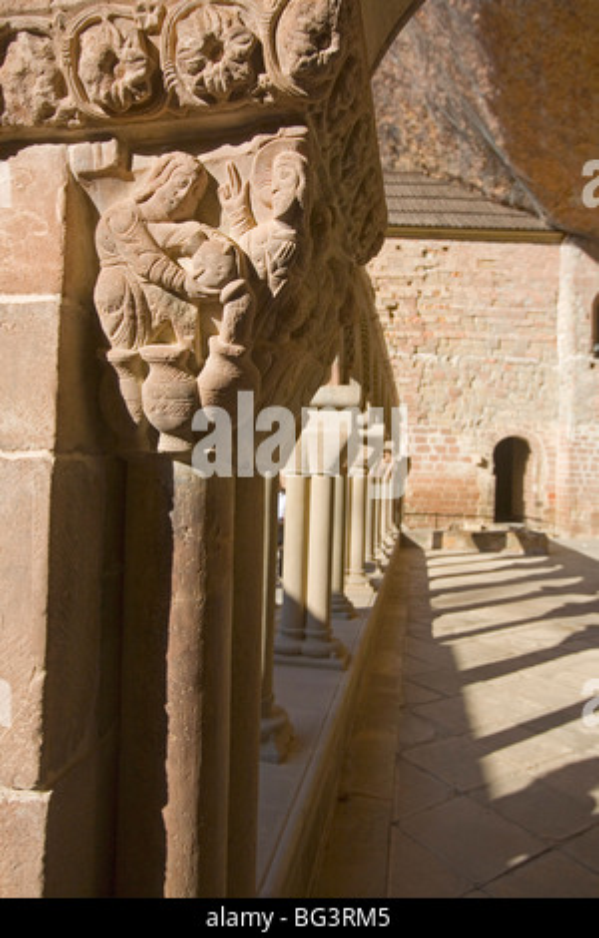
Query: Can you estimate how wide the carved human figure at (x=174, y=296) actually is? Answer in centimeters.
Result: 21.0 centimeters
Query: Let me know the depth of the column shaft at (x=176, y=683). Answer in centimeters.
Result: 127.6 centimeters
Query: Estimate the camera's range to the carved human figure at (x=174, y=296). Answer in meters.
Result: 1.211 meters
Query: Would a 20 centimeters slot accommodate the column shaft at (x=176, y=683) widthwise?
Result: yes
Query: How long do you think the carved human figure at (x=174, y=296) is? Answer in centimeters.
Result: 37.7 centimeters
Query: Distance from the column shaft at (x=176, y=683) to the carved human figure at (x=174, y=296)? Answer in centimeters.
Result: 55.0 centimeters
